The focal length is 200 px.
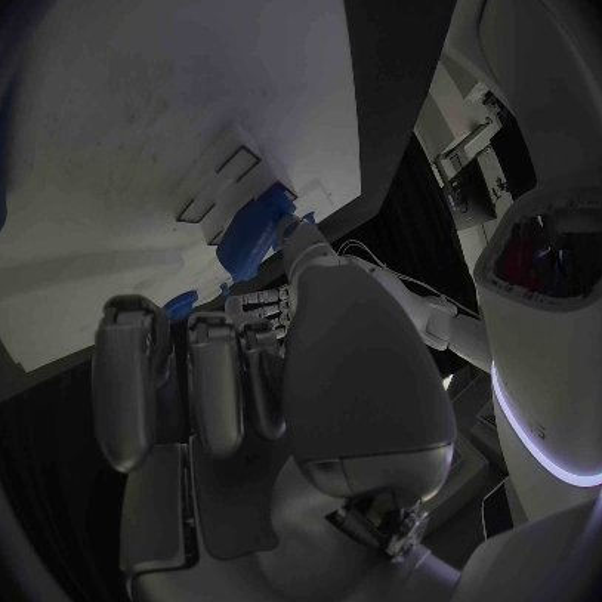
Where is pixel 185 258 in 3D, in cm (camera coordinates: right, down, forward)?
(-11.6, -3.4, 17.8)

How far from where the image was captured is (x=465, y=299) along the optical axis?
43.63 inches

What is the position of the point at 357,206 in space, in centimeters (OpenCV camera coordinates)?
(12.2, -16.2, 40.0)

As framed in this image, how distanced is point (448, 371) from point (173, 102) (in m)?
1.73

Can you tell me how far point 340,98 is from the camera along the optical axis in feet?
0.32

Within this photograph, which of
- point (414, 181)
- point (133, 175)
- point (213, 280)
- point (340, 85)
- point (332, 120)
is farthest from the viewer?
point (414, 181)

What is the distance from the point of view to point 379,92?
107 millimetres

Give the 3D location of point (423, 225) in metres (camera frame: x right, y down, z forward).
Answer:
(0.818, -0.394, 1.146)

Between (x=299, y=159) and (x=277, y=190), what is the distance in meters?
0.04

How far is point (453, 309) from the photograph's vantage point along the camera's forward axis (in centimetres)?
49.1

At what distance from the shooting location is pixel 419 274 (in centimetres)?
120.6

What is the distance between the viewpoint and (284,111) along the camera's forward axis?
90mm

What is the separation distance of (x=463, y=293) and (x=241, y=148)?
1.54 metres

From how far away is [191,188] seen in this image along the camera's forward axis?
0.304 ft

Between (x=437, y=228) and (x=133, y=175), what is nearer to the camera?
(x=133, y=175)

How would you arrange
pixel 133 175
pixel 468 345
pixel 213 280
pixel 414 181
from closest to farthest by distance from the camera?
1. pixel 133 175
2. pixel 213 280
3. pixel 468 345
4. pixel 414 181

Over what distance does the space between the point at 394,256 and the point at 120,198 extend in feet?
4.57

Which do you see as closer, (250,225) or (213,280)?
(250,225)

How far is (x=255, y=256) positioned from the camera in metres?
0.13

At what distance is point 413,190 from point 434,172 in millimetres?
214

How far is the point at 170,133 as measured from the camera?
0.06m

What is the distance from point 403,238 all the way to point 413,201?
0.701ft

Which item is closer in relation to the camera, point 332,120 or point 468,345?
point 332,120
